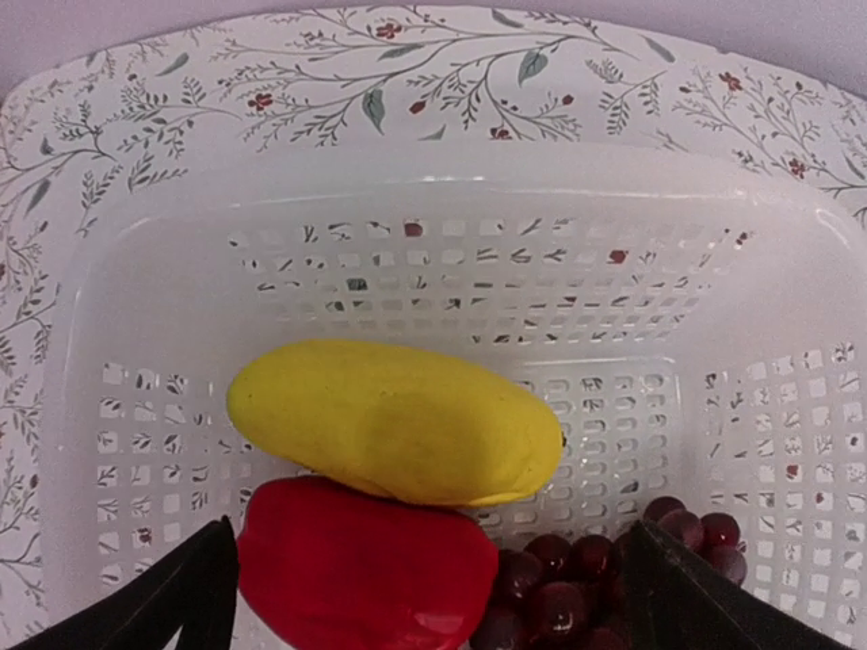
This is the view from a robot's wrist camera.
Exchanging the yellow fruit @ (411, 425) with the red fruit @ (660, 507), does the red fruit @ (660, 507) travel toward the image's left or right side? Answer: left
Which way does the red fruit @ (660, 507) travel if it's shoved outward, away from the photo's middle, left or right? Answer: right
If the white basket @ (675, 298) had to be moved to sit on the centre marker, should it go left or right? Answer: left
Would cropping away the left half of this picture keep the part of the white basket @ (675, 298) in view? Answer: yes
